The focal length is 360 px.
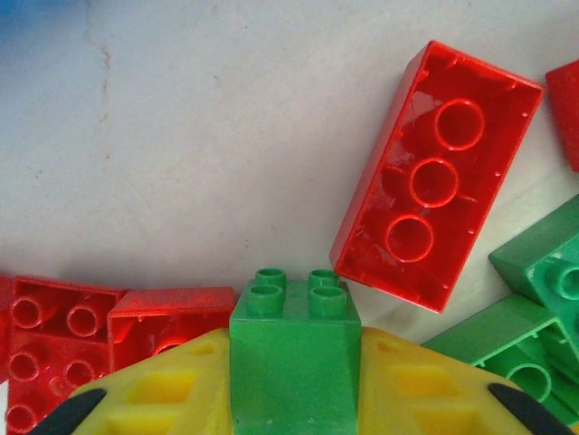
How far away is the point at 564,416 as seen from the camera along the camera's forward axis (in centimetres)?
10.1

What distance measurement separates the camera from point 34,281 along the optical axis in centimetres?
10.1

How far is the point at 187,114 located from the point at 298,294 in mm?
66

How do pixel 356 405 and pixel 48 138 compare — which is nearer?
pixel 356 405

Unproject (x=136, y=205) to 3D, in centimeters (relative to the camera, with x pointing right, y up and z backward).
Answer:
(-5.1, 0.4, -11.6)

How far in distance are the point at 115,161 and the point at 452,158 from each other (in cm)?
10.2

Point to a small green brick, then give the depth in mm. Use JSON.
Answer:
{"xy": [294, 349], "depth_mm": 83}

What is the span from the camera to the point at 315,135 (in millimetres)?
112

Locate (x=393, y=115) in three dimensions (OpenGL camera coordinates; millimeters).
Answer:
(29, 28, -99)

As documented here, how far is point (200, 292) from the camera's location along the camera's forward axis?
4.45 inches

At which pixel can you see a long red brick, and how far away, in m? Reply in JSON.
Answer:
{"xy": [434, 177], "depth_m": 0.095}

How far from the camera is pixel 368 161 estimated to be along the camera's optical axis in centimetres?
11.0

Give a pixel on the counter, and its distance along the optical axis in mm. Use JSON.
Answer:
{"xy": [199, 136], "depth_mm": 113}

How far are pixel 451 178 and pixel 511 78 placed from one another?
0.092 feet

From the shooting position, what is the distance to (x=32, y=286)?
0.335ft

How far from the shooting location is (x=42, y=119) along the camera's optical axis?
0.114 m

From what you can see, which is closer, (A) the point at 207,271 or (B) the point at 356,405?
(B) the point at 356,405

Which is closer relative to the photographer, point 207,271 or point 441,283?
point 441,283

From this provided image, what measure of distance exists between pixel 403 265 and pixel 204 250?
63mm

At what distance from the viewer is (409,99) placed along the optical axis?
0.294ft
